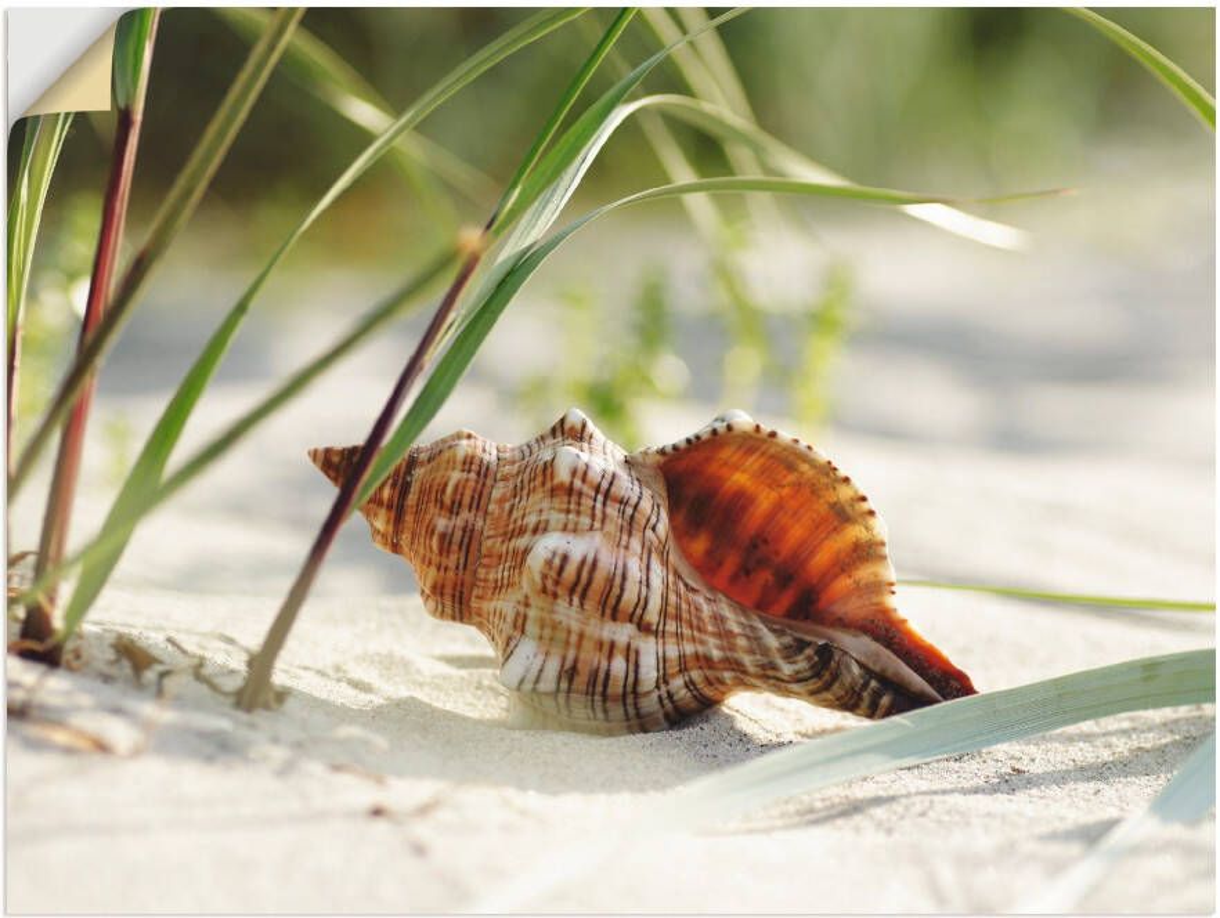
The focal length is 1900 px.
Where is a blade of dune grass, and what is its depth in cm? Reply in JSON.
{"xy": [98, 302], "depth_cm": 27.1}
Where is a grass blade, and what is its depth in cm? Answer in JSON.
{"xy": [888, 754], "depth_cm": 26.5}
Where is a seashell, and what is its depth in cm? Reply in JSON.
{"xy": [659, 570], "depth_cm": 29.6}
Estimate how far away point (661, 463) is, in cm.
31.0
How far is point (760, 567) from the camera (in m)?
0.315
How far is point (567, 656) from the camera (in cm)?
29.3
